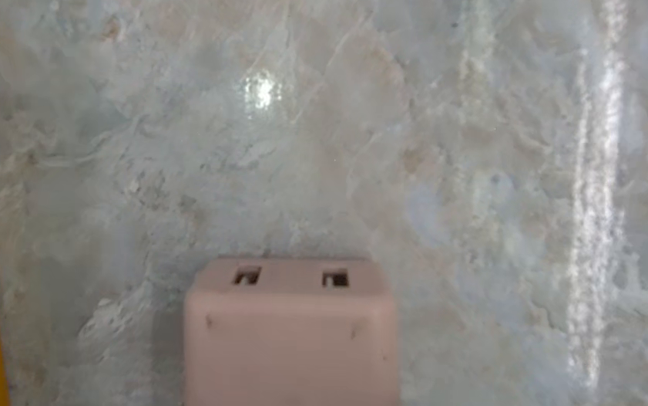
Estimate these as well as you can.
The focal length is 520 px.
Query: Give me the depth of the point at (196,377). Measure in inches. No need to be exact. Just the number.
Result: 4
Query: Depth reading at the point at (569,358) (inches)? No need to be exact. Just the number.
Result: 5
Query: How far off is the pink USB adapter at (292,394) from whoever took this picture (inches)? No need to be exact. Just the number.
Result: 4
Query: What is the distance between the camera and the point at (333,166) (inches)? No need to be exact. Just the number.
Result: 5
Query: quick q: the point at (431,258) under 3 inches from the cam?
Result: no
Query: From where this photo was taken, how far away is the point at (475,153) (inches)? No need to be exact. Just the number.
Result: 5
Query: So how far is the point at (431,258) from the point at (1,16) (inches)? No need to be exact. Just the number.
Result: 4
